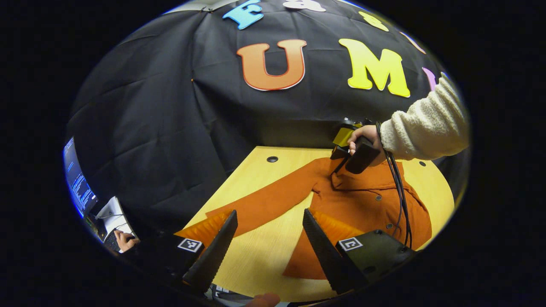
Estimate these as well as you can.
Prompt: How far away does the surface at (323, 222) sit from the point where this was shot, in centimetres?
Response: ~11.1cm.

Prompt: How far away from the viewer does the surface at (311, 79) sit, in centimetres?
Response: ~46.7cm.

Prompt: Estimate how far from the lens the surface at (218, 96) is. Give it in centimetres.
Response: ~59.3cm.

